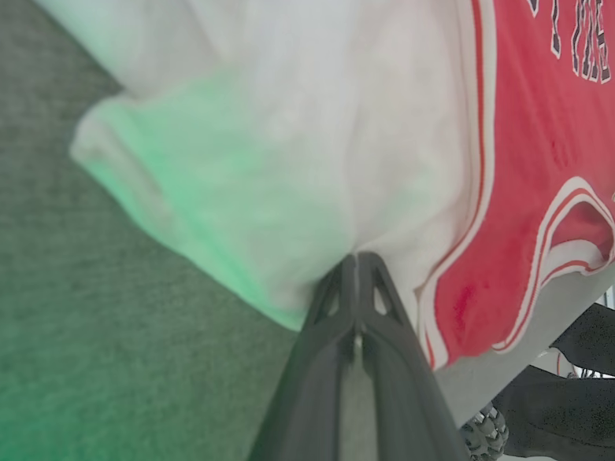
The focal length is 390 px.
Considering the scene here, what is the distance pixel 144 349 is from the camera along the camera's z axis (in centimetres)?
8.5

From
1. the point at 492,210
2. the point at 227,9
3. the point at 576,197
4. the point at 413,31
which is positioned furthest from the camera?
the point at 576,197

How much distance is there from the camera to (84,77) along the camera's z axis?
70 mm

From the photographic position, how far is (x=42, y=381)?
0.248 ft

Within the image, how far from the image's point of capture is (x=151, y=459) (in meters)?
0.089

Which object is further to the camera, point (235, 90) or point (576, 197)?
point (576, 197)

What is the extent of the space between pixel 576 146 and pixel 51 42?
22.7 centimetres

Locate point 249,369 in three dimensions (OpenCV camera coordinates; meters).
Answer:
(-0.014, 0.034, 0.100)

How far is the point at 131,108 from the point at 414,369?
0.228 feet

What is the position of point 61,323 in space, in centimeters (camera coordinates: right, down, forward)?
(-4.4, 1.7, 7.6)

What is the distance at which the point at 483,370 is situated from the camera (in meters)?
0.173

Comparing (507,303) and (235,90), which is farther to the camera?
(507,303)

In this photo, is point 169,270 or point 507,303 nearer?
point 169,270

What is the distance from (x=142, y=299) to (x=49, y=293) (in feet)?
0.051

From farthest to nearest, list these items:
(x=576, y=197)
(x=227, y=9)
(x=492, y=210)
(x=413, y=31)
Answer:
1. (x=576, y=197)
2. (x=492, y=210)
3. (x=413, y=31)
4. (x=227, y=9)

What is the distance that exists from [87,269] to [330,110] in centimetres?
6.1

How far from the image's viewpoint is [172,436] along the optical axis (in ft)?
0.299

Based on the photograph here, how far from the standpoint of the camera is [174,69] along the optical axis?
2.95 inches

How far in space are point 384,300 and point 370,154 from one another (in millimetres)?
41

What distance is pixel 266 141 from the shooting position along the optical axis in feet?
0.280

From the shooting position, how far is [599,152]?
0.215 metres

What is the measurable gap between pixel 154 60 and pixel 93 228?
0.107 ft

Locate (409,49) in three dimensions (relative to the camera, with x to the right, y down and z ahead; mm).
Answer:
(29, -52, 105)
